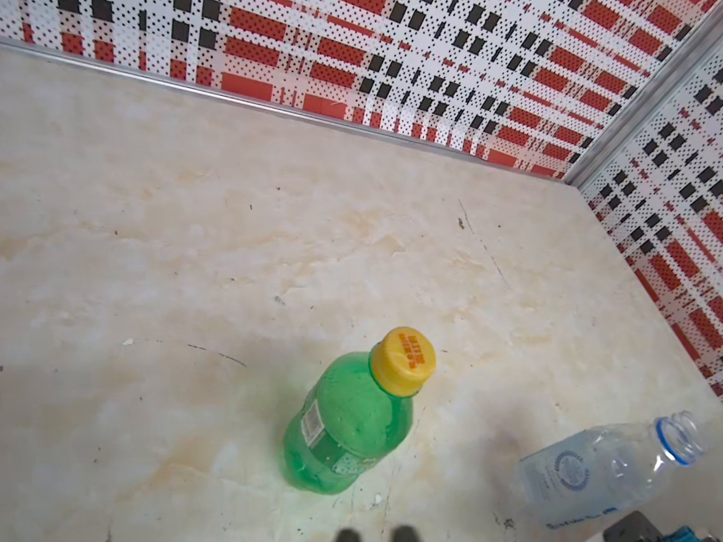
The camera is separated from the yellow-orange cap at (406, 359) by 20.4 cm.
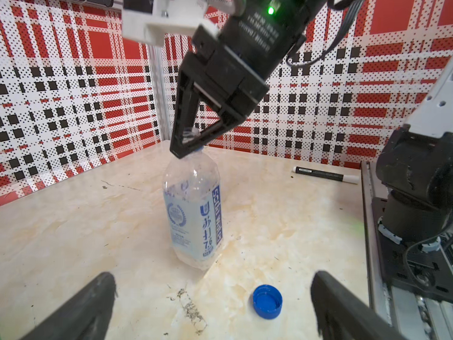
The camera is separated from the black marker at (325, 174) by 49.9 cm.
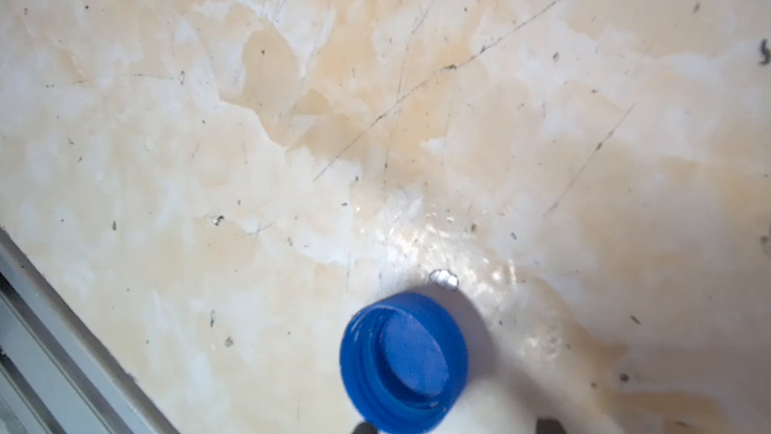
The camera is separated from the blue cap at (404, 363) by 12.8 cm.
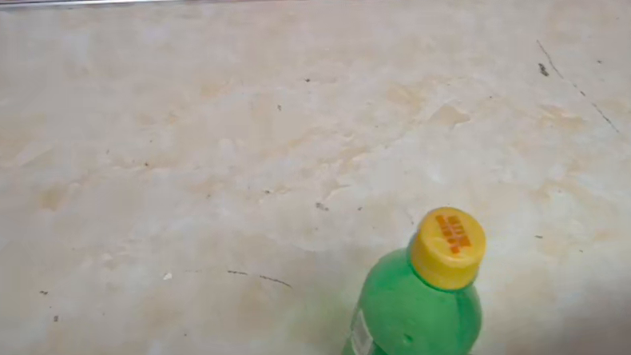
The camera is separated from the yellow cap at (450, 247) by 22.0 cm.
